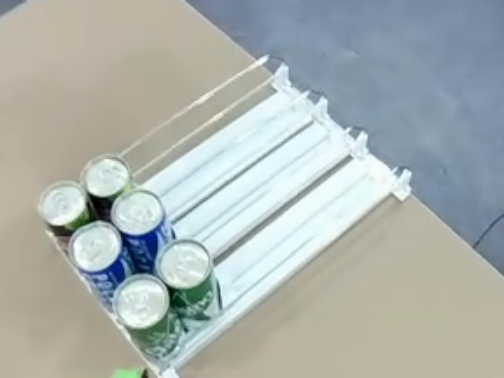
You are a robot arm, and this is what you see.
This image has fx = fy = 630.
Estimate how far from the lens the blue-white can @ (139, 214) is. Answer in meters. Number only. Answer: 0.599
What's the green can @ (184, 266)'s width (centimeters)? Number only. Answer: 4.4
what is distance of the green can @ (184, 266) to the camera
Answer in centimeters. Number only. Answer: 57.5
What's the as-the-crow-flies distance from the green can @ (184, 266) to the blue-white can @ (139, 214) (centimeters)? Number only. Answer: 7.4
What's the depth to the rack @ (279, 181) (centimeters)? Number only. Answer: 78.2
